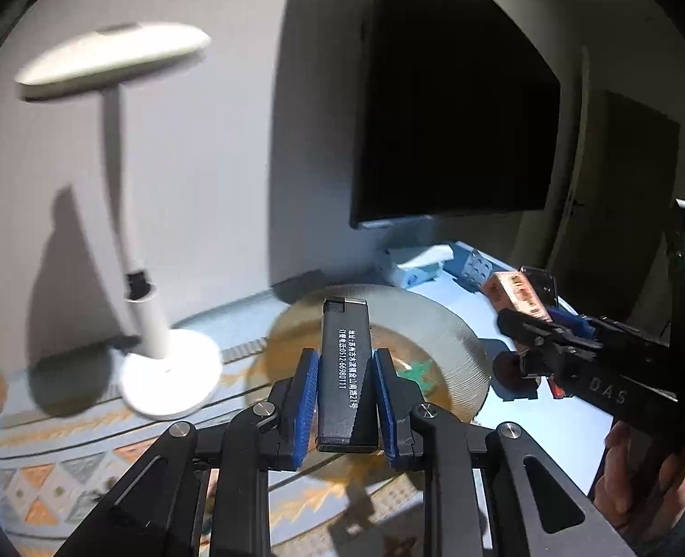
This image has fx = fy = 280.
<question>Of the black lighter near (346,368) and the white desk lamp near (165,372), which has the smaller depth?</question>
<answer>The black lighter.</answer>
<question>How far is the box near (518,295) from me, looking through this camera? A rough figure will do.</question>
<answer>157 mm.</answer>
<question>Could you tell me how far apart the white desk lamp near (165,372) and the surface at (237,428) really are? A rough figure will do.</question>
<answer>321 mm.</answer>
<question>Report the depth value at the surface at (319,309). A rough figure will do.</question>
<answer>396 mm.</answer>
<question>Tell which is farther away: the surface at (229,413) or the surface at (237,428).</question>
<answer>The surface at (229,413).</answer>
